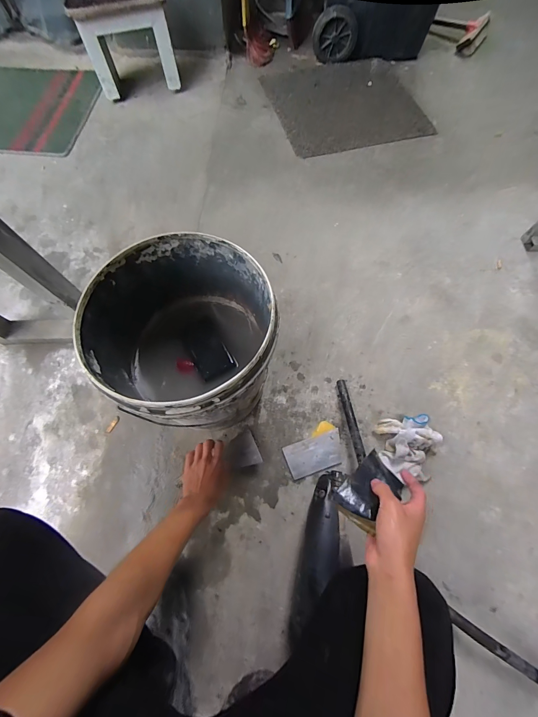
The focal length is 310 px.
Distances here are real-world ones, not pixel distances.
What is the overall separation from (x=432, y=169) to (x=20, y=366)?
1433 millimetres

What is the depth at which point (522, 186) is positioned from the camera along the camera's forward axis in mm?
1080

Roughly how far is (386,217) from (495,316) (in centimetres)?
43.5

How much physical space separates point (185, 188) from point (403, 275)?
29.28 inches

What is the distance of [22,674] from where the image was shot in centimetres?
27.1

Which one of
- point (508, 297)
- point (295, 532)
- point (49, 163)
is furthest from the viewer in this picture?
point (49, 163)

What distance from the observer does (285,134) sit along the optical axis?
110.2cm

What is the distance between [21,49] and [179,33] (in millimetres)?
651

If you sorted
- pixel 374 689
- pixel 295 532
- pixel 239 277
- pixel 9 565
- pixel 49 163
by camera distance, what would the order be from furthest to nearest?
pixel 49 163
pixel 295 532
pixel 239 277
pixel 9 565
pixel 374 689

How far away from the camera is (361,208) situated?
101.1 cm

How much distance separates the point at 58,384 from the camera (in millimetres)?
803

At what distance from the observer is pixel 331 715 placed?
360mm

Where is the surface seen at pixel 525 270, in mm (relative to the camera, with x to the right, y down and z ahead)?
(761, -264, 948)

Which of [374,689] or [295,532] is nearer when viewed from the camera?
[374,689]

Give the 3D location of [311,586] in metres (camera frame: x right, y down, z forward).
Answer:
(0.074, 0.399, 0.569)

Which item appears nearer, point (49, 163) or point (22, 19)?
point (49, 163)

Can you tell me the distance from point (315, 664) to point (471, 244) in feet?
3.590

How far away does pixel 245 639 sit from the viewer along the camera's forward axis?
62.8cm

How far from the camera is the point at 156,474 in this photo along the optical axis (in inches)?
29.08

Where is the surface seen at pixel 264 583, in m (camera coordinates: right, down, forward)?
(-0.010, 0.461, 0.664)

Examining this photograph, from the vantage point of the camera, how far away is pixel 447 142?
112.8 cm

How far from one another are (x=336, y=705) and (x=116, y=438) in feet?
2.053

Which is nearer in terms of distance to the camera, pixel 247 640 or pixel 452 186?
pixel 247 640
